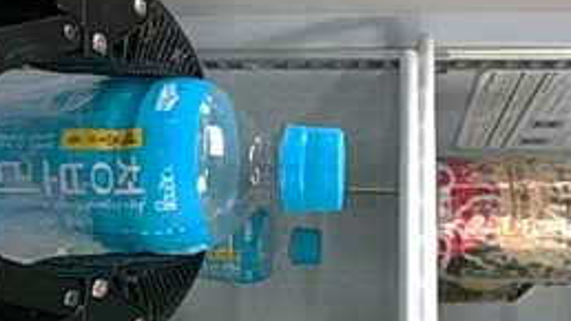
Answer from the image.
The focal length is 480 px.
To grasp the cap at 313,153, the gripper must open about 2.3 centimetres.
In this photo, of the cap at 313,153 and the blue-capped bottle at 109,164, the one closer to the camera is the blue-capped bottle.
